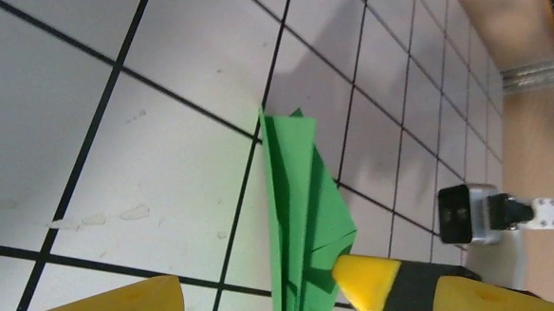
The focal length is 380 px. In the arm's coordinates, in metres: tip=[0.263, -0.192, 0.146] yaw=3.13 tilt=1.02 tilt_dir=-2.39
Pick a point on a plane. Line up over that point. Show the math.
Plane: pixel (302, 242)
Going straight down, the gripper lands at: (92, 258)
Offset right in the image: about 0.096 m
Offset up in the image: about 0.006 m
Image right, in the arm's axes = (cos(yaw), sin(yaw)) = (cos(3.13), sin(3.13)) = (-1.000, 0.012)
Image up, in the arm's axes = (-sin(yaw), cos(yaw)) = (-0.012, -1.000)
Move = offset right * image right + offset up * image up = 0.096 * (-1.000, 0.012) + 0.006 * (-0.012, -1.000) = (-0.096, -0.005) m
Goal = tip + move = (0.263, -0.192) + (-0.096, -0.005) = (0.167, -0.197) m
Distance to move = sqrt((-0.096)^2 + (-0.005)^2) = 0.096 m
Lined up before the move (within 0.02 m)? 0.096 >= 0.02, so no
